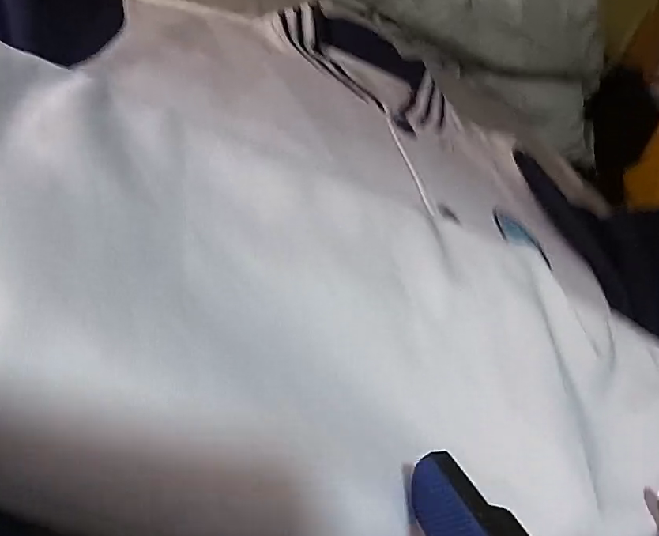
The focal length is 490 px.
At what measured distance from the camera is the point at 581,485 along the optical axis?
0.512 ft

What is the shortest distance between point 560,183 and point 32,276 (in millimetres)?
638

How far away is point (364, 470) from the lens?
0.11 m

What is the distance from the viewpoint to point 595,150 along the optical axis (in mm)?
852

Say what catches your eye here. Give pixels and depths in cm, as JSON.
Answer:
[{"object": "large white shirt", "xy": [84, 234], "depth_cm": 9.3}, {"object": "striped collar", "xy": [385, 68], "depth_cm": 44.2}]

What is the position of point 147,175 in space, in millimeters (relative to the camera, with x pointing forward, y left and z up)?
(122, 48, 26)

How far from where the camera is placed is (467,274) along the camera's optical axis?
0.659 feet

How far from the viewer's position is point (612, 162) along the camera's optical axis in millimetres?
866

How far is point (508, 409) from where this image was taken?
0.531 ft

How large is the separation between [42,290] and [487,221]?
31.2 centimetres

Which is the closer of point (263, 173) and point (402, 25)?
point (263, 173)

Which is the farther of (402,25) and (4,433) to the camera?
(402,25)

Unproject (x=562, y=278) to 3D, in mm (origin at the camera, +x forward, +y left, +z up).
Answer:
(358, -189, -4)

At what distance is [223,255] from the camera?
124mm

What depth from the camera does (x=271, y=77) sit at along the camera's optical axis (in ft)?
1.02

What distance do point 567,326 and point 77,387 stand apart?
0.23 meters

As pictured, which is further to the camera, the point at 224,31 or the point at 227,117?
the point at 224,31

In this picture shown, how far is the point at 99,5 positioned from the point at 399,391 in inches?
11.80
